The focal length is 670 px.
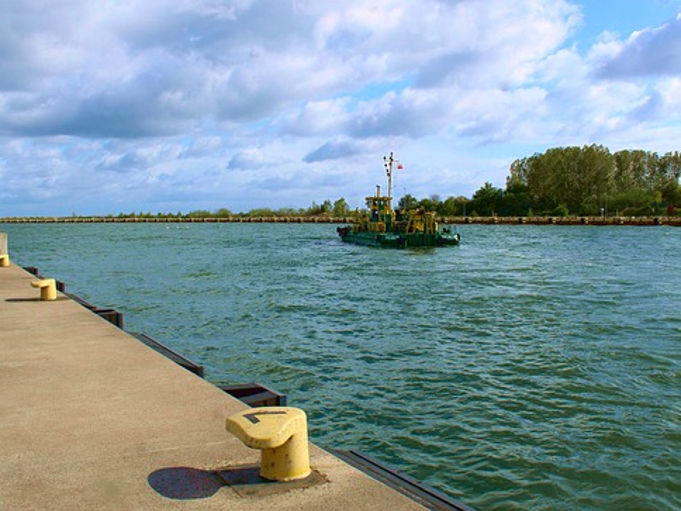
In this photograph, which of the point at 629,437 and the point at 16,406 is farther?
the point at 629,437

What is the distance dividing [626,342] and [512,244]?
51198mm

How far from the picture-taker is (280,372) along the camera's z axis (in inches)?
460

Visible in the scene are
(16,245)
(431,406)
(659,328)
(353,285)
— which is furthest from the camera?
(16,245)

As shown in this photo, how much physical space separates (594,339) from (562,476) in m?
8.21

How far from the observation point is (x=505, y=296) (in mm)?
23124

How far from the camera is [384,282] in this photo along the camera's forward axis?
94.0 feet

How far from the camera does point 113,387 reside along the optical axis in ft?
20.9

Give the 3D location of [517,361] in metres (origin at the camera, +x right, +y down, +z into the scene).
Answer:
(3.33, 1.99, 12.57)

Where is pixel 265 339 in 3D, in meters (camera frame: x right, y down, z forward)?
(-1.67, 1.87, 14.84)

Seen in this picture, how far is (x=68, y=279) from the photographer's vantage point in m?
30.4

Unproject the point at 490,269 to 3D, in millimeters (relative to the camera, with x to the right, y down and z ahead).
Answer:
(7915, 746, 35247)

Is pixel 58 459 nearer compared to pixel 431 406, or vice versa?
pixel 58 459

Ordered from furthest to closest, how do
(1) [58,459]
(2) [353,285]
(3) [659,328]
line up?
(2) [353,285] > (3) [659,328] > (1) [58,459]

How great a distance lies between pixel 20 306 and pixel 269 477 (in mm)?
9310

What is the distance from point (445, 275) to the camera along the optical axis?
105 ft

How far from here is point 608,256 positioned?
44.6m

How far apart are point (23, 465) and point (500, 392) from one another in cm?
755

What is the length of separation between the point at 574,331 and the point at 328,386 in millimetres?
7769

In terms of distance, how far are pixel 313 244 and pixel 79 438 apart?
62549 mm

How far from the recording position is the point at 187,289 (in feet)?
84.8

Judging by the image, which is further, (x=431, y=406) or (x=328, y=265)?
(x=328, y=265)

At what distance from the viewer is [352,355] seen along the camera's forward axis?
13.1m
